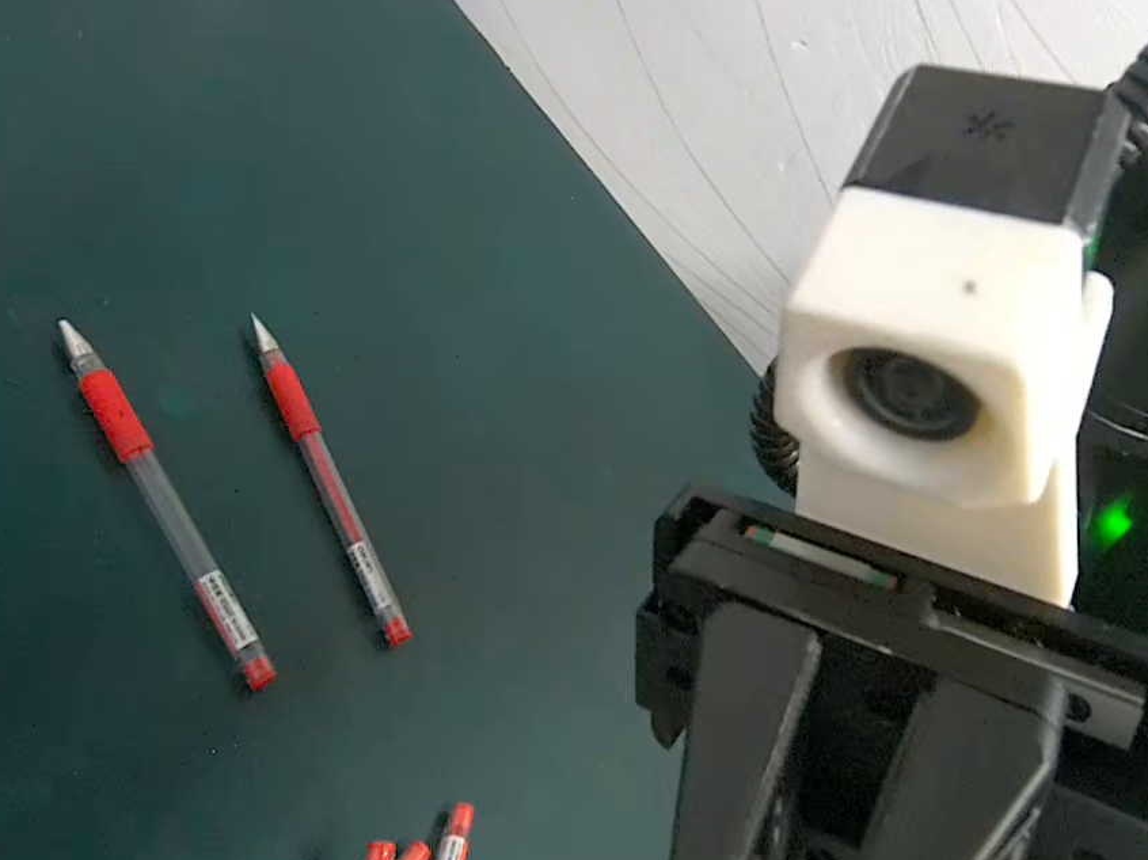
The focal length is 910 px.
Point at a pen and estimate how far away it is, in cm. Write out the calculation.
Position in the image: (99, 388)
Edge pixels: (62, 320), (265, 684)
Size in pixels = sqrt((265 - 62)^2 + (684 - 320)^2) = 417 px
True size ≈ 13.5 cm
Distance from the camera = focal length * true size / size in pixels = 910 * 13.5 / 417 = 29.5 cm
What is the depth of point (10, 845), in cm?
23.0
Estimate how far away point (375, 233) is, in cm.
45.7
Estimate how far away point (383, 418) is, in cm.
39.4
